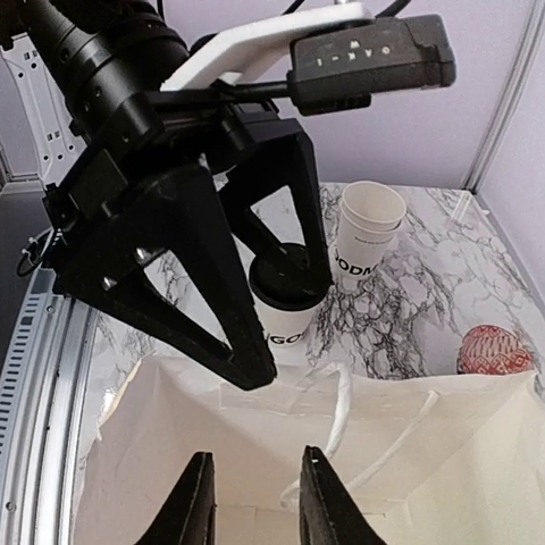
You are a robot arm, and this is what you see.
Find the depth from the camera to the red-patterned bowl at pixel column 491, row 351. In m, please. 0.46
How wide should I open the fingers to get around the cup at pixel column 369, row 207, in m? 0.07
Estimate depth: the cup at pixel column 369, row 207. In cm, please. 50
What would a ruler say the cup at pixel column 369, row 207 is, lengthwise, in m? 0.14
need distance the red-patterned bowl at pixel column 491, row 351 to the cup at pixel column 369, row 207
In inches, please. 10
